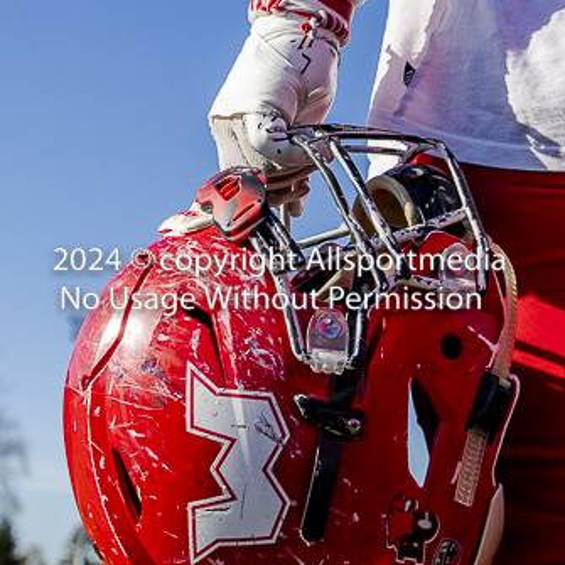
- Give me the depth of the red football helmet @ 297,410. Roughly is fine.
- About 929 millimeters.
- Can you tell how far the white letter on helmet @ 236,466 is from the camera? Roughly is fine.
- About 926 millimeters.
- How far from the camera would you say the surface at 466,564 is? Roughly is fine.
- About 969 millimeters.
- The red football helmet @ 297,410 from the helmet chin strap @ 489,393, distance? Roughly is fine.
- About 115 millimeters.
- How far is the helmet chin strap @ 489,393 from where the picture was taken? Roughly is fine.
- About 955 millimeters.
- What's the 3D distance the surface at 466,564 to the white letter on helmet @ 236,466? Roughly is fine.
- About 154 millimeters.
- Length of the straight line joining the surface at 263,542 and the surface at 349,419? Roughly is fine.
- About 85 millimeters.
- How far does the camera sit from the surface at 263,542? Roughly is fine.
- About 926 millimeters.
